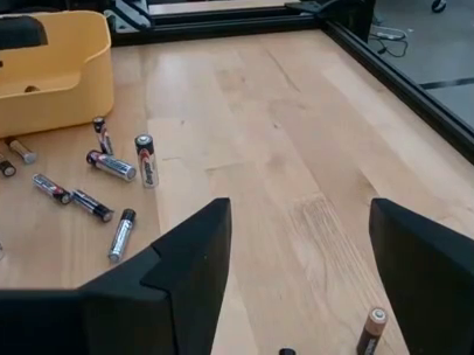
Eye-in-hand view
If a push sent the small dark battery located at (84,201) sliding toward the dark gold-tipped battery located at (375,325), which direction would it head from the camera's viewpoint, right or left?
Options: right | left
Answer: right
Which way would a fan aimed from the small dark battery located at (84,201) at the dark gold-tipped battery located at (375,325) push the air, right or left as seen by the camera?
Options: left | right
Answer: right
If the small dark battery located at (84,201) and the dark gold-tipped battery located at (375,325) were towed in a line straight toward the camera, would the small dark battery located at (84,201) be in front?
Options: no | yes
Answer: no
